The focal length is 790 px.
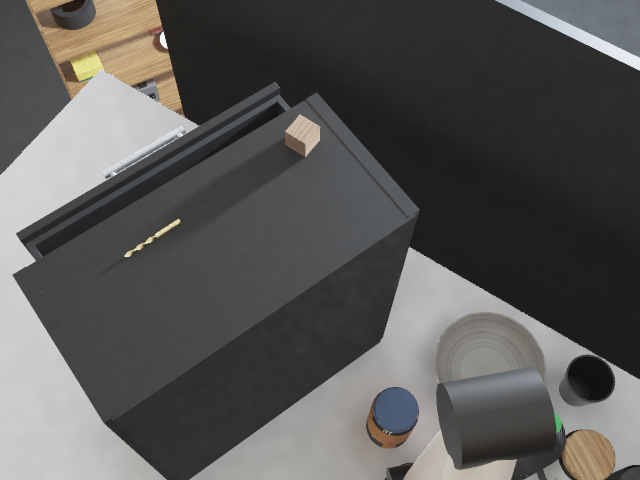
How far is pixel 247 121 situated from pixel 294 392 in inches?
18.34

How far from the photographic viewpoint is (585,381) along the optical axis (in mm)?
1348

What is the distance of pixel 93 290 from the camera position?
0.88 meters

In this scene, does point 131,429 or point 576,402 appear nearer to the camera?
point 131,429

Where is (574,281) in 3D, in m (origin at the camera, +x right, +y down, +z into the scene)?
(0.524, 0.085, 1.620)

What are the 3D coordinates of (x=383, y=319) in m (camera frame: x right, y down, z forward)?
(0.101, 0.127, 1.252)

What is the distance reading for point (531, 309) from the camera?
182.9 centimetres

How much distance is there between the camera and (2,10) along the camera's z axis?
2.71 meters

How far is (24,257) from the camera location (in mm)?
1433

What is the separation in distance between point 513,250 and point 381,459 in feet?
1.93

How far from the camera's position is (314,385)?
4.310ft

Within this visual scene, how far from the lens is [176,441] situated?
3.420 feet

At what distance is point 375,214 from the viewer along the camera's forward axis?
3.046 feet

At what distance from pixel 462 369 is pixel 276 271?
0.58 meters

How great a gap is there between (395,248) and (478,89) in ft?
1.47

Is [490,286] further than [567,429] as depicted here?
Yes

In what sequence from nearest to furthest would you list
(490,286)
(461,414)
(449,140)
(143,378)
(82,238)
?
(461,414), (143,378), (82,238), (449,140), (490,286)
